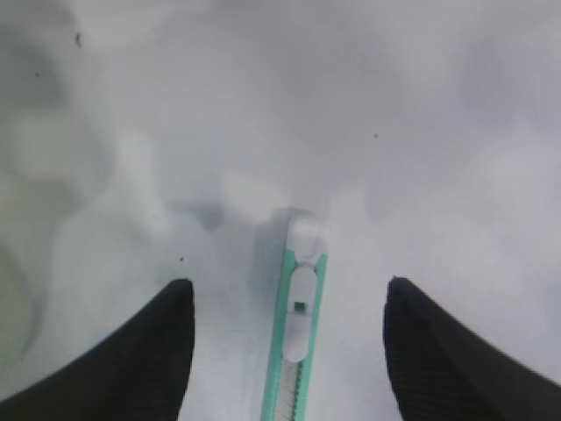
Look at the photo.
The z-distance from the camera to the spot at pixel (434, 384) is 9 centimeters.
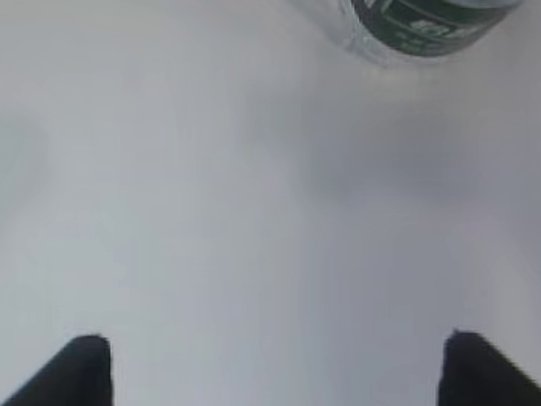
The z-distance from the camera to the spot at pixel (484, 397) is 10 centimeters.
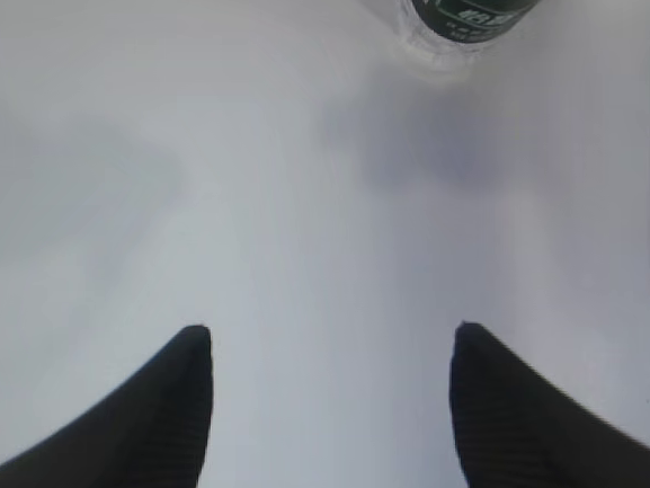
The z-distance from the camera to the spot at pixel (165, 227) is 27 centimeters.
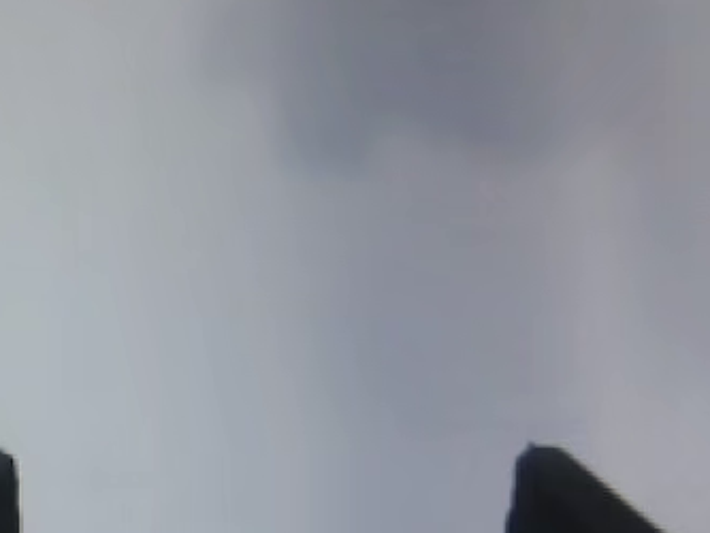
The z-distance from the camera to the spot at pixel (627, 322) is 30 centimeters.
